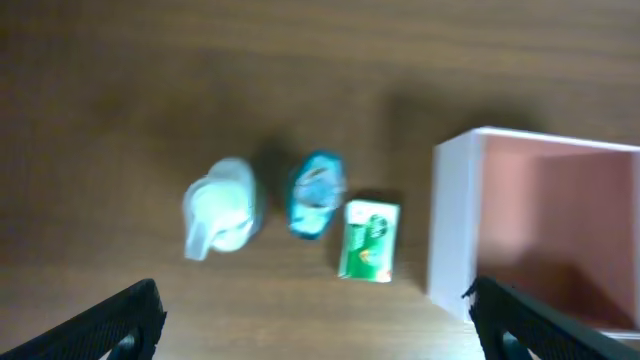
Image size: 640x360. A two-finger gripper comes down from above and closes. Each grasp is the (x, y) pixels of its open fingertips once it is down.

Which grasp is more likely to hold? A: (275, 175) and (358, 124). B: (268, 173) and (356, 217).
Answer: B

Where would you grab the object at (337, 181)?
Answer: [[280, 190], [348, 203]]

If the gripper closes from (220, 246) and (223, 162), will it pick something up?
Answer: No

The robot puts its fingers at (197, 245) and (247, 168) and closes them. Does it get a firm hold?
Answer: No

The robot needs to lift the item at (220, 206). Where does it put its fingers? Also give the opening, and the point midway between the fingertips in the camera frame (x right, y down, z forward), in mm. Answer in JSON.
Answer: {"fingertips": [[178, 211], [265, 199]], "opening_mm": 75, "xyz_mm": [-86, 21, 281]}

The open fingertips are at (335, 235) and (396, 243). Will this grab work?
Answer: No

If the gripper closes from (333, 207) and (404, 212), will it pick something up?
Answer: No

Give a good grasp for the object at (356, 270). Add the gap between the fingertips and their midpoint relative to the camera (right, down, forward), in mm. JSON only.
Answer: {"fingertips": [[333, 262], [391, 279]], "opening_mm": 72, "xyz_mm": [48, 106, 383]}

